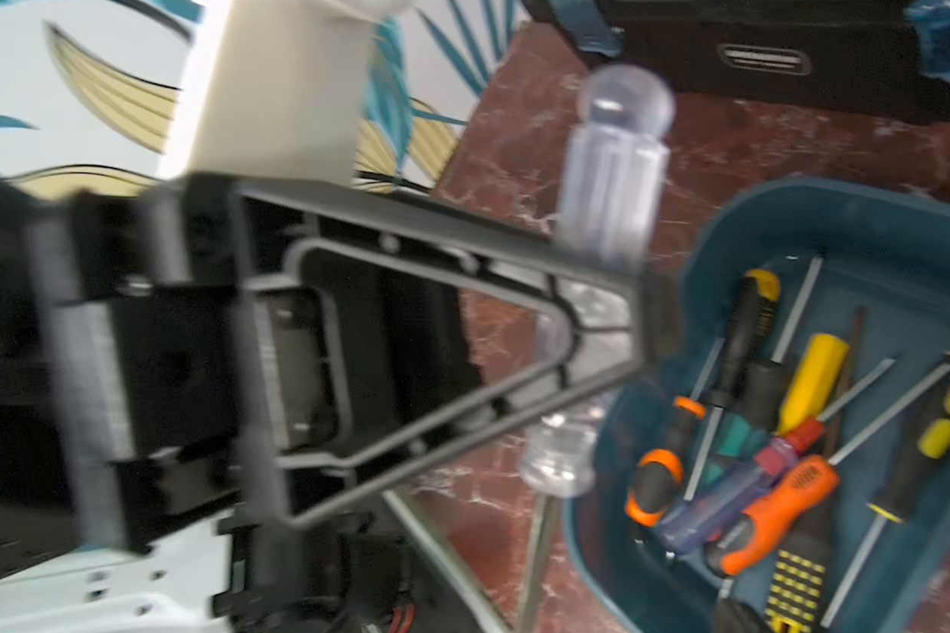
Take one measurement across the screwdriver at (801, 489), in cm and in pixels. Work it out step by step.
Physical span ≈ 15.3 cm
Endpoints: (713, 571), (928, 373)
Span in the image = sqrt((928 - 713)^2 + (571 - 373)^2) = 292 px
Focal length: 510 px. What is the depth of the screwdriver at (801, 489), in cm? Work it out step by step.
Depth = focal length * physical span / span in the image = 510 * 15.3 / 292 = 26.7 cm
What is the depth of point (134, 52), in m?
0.455
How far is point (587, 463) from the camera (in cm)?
10.3
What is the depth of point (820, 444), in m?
0.287
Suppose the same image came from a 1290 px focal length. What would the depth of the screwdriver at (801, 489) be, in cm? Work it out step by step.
Depth = focal length * physical span / span in the image = 1290 * 15.3 / 292 = 67.6 cm
